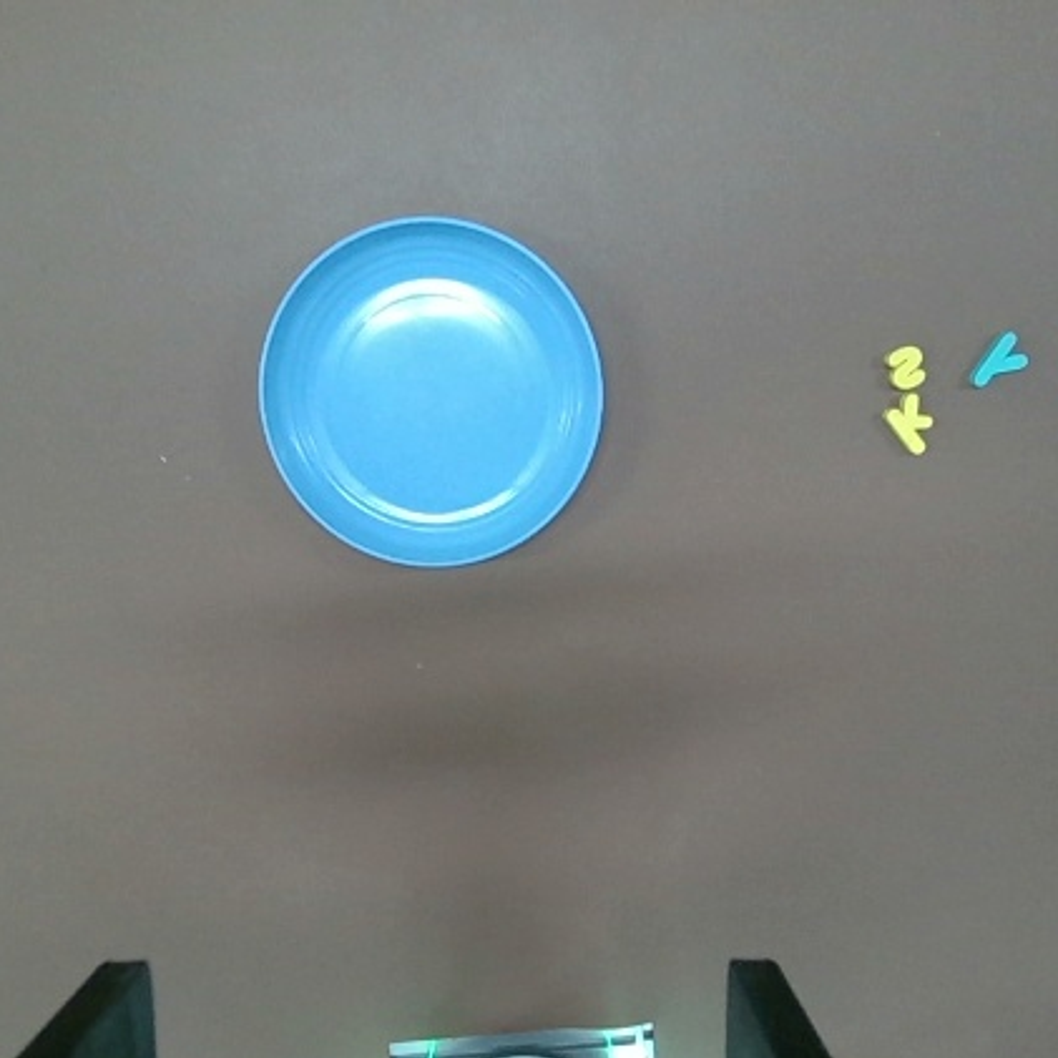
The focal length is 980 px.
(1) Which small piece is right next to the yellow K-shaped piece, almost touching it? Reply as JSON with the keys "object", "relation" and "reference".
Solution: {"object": "yellow curvy letter-shaped piece", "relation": "next to", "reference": "yellow K-shaped piece"}
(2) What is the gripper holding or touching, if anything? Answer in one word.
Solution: Nothing
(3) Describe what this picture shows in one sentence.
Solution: A round blue plate sits on a plain grey-brown surface with three small letter-shaped pieces, two yellow and one teal, off to its right, and dark gripper fingers show at the bottom edge.
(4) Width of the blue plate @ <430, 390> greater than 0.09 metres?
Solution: Yes.
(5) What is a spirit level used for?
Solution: Checking whether a surface is level
